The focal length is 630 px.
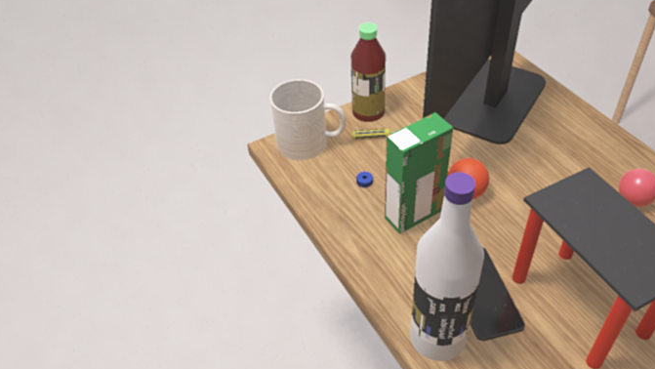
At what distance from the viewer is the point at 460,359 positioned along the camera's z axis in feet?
2.730

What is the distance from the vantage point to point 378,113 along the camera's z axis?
1154 millimetres

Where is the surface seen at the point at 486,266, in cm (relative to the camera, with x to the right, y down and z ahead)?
(23.2, 11.9, 92.1)

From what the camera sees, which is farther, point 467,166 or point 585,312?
point 467,166

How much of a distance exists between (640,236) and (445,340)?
26.5 cm

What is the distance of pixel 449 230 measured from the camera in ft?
2.209

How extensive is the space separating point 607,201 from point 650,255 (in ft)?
0.288

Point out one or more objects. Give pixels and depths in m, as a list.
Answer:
- ball [639, 186]: 0.954 m
- monitor [483, 28]: 0.995 m
- gear [364, 180]: 1.047 m
- screwdriver [370, 134]: 1.120 m

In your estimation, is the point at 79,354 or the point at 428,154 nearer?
the point at 428,154

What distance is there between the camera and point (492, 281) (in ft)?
2.961

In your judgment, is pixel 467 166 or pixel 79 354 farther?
pixel 79 354

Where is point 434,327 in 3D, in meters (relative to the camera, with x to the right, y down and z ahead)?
(0.132, 0.175, 0.776)

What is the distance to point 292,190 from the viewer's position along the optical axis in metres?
1.055

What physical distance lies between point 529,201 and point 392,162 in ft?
0.643

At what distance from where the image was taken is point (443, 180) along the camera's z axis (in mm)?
950

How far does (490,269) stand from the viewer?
91.6 cm

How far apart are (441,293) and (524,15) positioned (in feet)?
7.462

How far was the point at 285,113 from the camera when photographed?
103.0 centimetres
